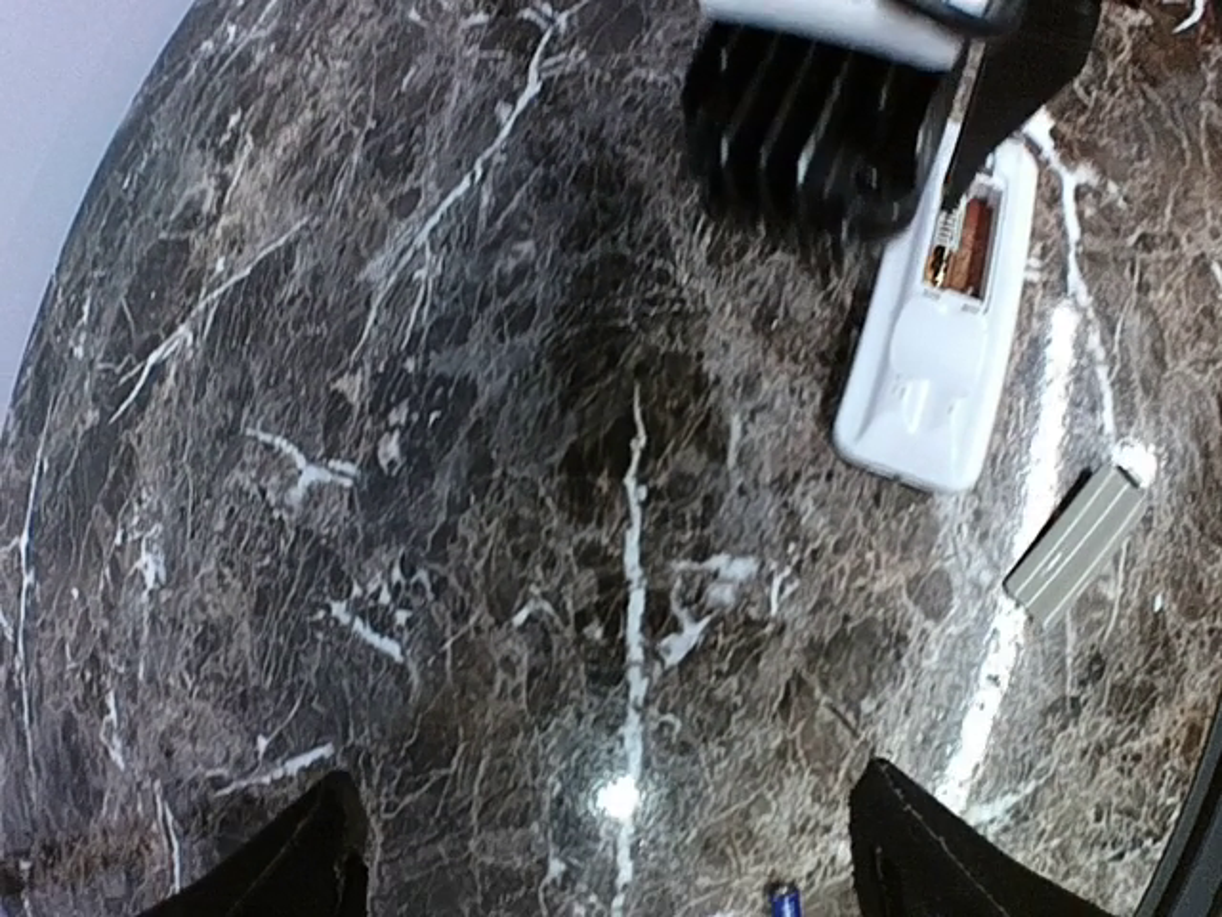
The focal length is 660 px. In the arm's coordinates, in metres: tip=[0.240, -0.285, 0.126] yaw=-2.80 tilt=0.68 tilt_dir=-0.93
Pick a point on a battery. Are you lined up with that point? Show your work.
Battery: at (787, 889)
Where the gripper would land if lowered vertically: (693, 705)
Error right in the picture ~ 0.032 m
Error up in the picture ~ -0.069 m
Picture right, in the arm's axes = (cos(yaw), sin(yaw)) = (cos(-2.80), sin(-2.80)) = (-0.942, -0.335)
Picture up, in the arm's axes = (-sin(yaw), cos(yaw)) = (0.335, -0.942)
Move = error right * picture right + error up * picture up = 0.032 * (-0.942, -0.335) + (-0.069) * (0.335, -0.942) = (-0.053, 0.054) m
Goal = tip + move = (0.240, -0.285) + (-0.053, 0.054) = (0.187, -0.231) m
Distance to move = sqrt((-0.053)**2 + 0.054**2) = 0.076 m
Lined up (within 0.02 m)? 0.076 >= 0.02, so no
